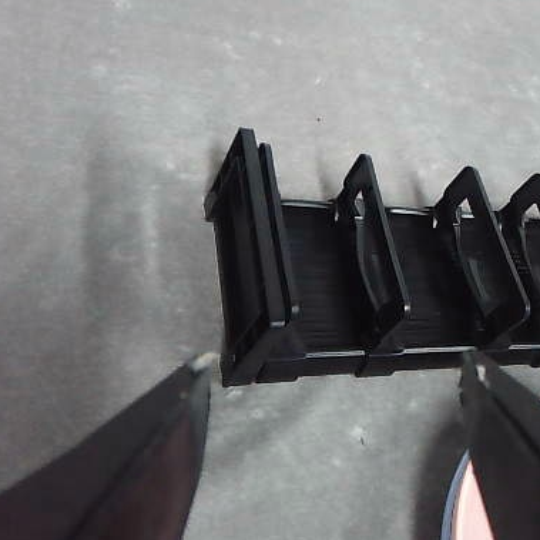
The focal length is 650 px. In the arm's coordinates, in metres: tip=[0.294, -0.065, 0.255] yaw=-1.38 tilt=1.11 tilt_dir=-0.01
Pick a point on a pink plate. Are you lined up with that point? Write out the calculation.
Pink plate: pixel (470, 529)
Where the gripper would land, going straight down: below the picture
Offset right in the picture: about 0.168 m
Offset up in the picture: about 0.046 m
Picture right, in the arm's axes = (cos(yaw), sin(yaw)) = (cos(-1.38), sin(-1.38)) = (0.190, -0.982)
Picture up, in the arm's axes = (-sin(yaw), cos(yaw)) = (0.982, 0.190)
Move = offset right * picture right + offset up * picture up = 0.168 * (0.190, -0.982) + 0.046 * (0.982, 0.190) = (0.077, -0.156) m
Target = tip + move = (0.294, -0.065) + (0.077, -0.156) = (0.371, -0.221) m
Distance to move = sqrt(0.077^2 + (-0.156)^2) = 0.174 m
Lined up (within 0.02 m)? 0.174 >= 0.02, so no
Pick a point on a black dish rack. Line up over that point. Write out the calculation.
Black dish rack: pixel (349, 284)
Where the gripper would land, going straight down: below the picture
Offset right in the picture: about 0.093 m
Offset up in the picture: about 0.185 m
Picture right, in the arm's axes = (cos(yaw), sin(yaw)) = (cos(-1.38), sin(-1.38)) = (0.190, -0.982)
Picture up, in the arm's axes = (-sin(yaw), cos(yaw)) = (0.982, 0.190)
Move = offset right * picture right + offset up * picture up = 0.093 * (0.190, -0.982) + 0.185 * (0.982, 0.190) = (0.199, -0.056) m
Target = tip + move = (0.294, -0.065) + (0.199, -0.056) = (0.493, -0.121) m
Distance to move = sqrt(0.199^2 + (-0.056)^2) = 0.207 m
Lined up already (within 0.02 m)? 0.207 >= 0.02, so no
